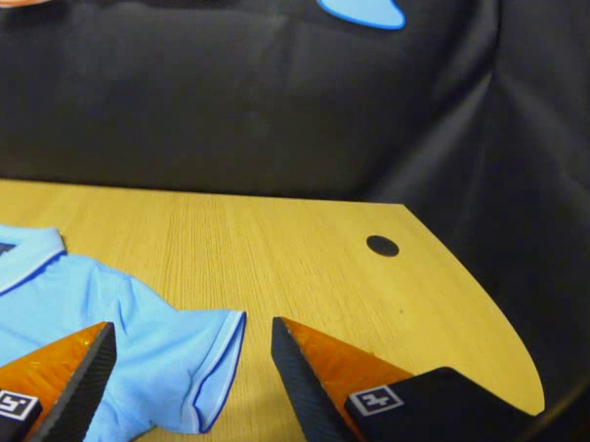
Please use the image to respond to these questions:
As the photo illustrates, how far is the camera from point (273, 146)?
1.500 feet

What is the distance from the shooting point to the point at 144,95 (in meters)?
0.343

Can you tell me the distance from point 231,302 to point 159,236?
129 mm

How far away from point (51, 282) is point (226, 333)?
0.177m

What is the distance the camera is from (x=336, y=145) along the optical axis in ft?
1.636

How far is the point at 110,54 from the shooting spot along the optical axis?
0.957ft

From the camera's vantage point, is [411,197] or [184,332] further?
[411,197]

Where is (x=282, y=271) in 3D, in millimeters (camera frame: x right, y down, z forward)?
(-11, 63, 340)

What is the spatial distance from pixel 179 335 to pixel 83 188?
301 millimetres

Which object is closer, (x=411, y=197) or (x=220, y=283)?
(x=220, y=283)

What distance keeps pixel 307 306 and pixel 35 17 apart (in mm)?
522

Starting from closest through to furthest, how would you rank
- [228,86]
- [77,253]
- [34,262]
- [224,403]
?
[224,403], [34,262], [77,253], [228,86]

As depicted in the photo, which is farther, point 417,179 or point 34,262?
point 417,179

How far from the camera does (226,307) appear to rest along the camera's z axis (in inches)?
10.89

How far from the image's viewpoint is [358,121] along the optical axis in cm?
48.7

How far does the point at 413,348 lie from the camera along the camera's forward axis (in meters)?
0.280

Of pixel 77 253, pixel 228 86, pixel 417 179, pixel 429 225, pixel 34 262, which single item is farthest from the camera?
pixel 429 225

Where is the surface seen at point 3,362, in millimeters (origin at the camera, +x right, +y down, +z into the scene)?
(-201, 137, 135)

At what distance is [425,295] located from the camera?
1.163 feet

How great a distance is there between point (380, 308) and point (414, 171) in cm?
40.1

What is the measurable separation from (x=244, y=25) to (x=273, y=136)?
18.7cm

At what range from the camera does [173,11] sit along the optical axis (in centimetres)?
29.1

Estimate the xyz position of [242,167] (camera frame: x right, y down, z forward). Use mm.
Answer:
(-77, -92, 460)
